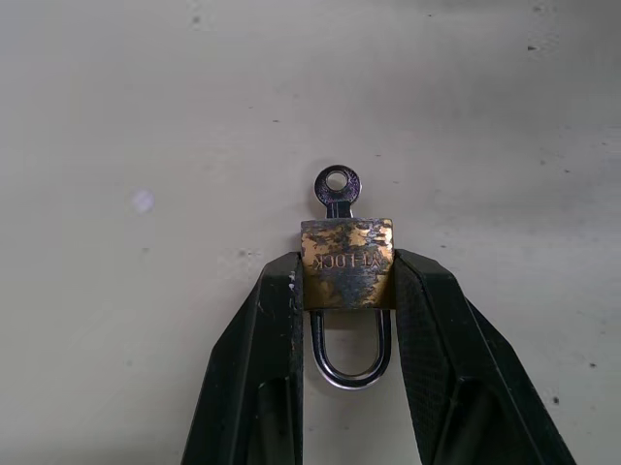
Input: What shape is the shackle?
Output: U-shaped
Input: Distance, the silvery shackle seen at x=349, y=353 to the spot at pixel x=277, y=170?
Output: The vector from the silvery shackle seen at x=349, y=353 to the spot at pixel x=277, y=170 has a length of 56 millimetres.
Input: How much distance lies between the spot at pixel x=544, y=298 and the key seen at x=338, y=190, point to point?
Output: The 3D distance between the spot at pixel x=544, y=298 and the key seen at x=338, y=190 comes to 64 millimetres.
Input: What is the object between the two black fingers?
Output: a worn brass padlock
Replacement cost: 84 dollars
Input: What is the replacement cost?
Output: 84 dollars
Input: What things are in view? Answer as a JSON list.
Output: ["padlock", "key", "gripper fingers", "grey surface"]
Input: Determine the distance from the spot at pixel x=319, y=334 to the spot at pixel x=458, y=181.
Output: Straight-line distance, the spot at pixel x=319, y=334 to the spot at pixel x=458, y=181: 60 millimetres.
